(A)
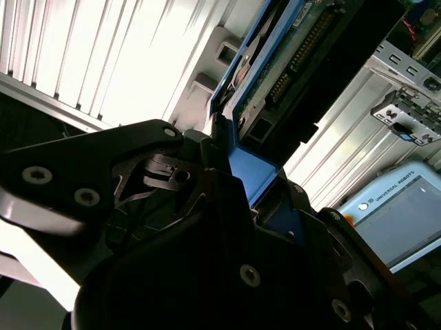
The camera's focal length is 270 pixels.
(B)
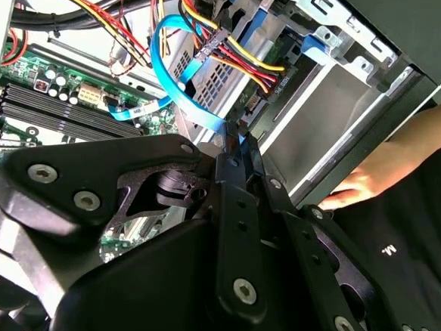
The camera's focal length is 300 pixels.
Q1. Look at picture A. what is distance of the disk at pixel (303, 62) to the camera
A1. approx. 11 cm

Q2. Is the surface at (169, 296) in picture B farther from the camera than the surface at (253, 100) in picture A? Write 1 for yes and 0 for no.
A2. 0

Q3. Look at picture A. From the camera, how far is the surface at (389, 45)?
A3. approx. 25 cm

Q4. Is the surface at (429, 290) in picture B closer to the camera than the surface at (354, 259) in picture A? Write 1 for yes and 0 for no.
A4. 0

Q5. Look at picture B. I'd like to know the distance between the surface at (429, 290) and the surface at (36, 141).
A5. approx. 73 cm

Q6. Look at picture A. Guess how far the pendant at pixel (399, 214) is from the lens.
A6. approx. 53 cm

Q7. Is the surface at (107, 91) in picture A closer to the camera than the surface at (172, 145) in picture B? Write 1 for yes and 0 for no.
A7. 0

